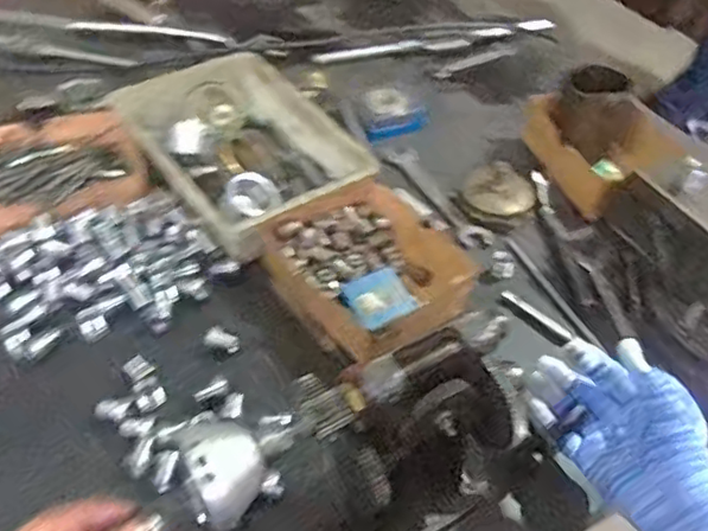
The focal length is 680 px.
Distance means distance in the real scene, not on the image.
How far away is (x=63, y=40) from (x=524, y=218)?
2.057 ft

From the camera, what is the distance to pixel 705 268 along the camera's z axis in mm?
586

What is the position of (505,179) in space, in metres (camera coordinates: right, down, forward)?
(0.164, -0.093, 0.728)

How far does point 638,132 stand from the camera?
784 mm

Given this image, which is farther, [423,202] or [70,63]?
[70,63]

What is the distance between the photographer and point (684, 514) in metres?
0.420

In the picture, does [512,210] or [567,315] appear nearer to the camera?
[567,315]

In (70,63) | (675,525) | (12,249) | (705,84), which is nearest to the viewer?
(675,525)

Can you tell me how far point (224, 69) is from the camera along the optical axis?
766 millimetres

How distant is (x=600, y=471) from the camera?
460mm

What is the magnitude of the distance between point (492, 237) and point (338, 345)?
0.703 ft

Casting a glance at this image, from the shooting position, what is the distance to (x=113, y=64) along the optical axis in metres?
0.868

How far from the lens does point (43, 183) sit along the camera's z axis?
0.659m

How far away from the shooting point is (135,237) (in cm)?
65.5

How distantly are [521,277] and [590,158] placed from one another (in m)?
0.203

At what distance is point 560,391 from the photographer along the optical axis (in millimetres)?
510

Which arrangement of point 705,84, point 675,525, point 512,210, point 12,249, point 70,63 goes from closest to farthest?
point 675,525
point 12,249
point 512,210
point 70,63
point 705,84

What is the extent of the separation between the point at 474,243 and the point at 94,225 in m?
0.368

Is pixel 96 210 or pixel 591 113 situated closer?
pixel 96 210

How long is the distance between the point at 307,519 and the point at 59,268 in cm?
32.6

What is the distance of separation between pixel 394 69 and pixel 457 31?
0.414ft

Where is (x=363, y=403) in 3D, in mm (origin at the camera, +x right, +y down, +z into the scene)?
(5, 74, 365)

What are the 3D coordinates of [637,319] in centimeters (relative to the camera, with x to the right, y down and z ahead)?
(26.9, 5.1, 63.8)
